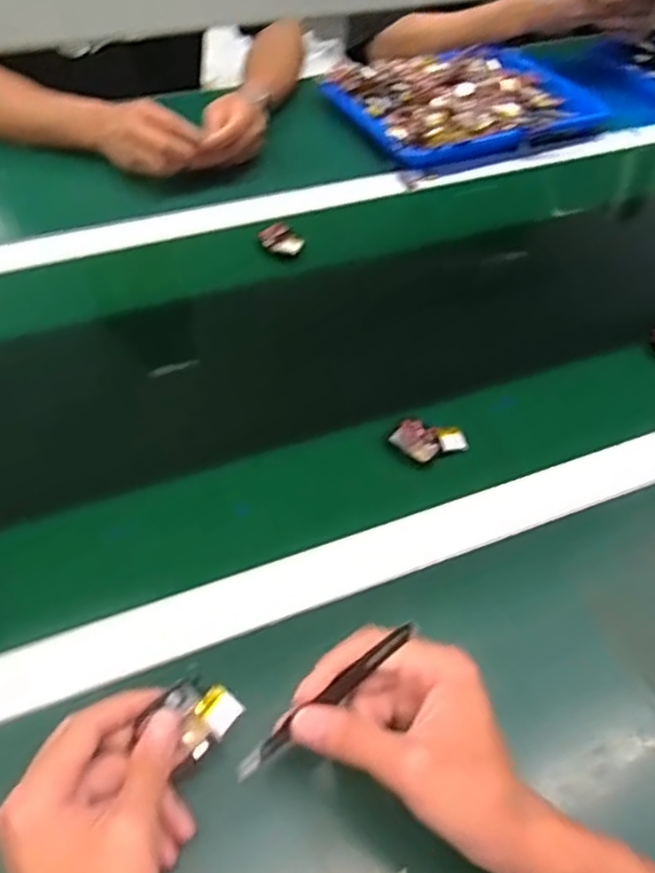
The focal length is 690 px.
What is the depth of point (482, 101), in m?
0.90
